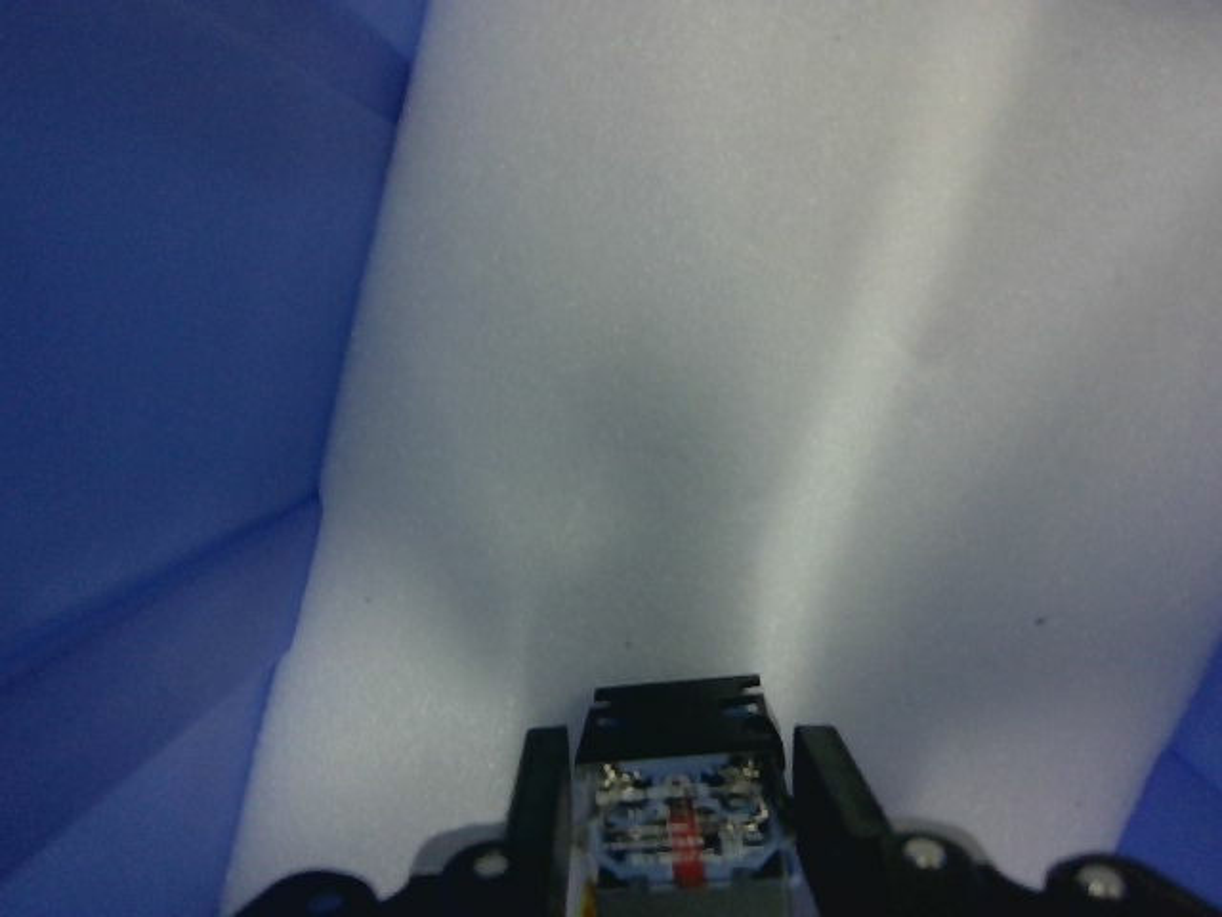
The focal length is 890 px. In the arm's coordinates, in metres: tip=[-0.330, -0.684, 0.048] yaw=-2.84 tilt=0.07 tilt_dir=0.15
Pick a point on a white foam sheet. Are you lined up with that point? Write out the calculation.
White foam sheet: at (787, 344)
Going straight down, the gripper lands at: (680, 778)
Error right in the picture ≈ 0.021 m
Error up in the picture ≈ 0.077 m
Picture right, in the arm's axes = (cos(yaw), sin(yaw)) = (cos(-2.84), sin(-2.84)) = (-0.955, -0.297)
Picture up, in the arm's axes = (-sin(yaw), cos(yaw)) = (0.297, -0.955)
Move = error right × picture right + error up × picture up = 0.021 × (-0.955, -0.297) + 0.077 × (0.297, -0.955) = (0.003, -0.080) m
New position = tip + move = (-0.330, -0.684) + (0.003, -0.080) = (-0.327, -0.764) m
Length of the move = √(0.003² + (-0.080)²) = 0.080 m
Lined up (within 0.02 m)? 0.080 ≥ 0.02, so no
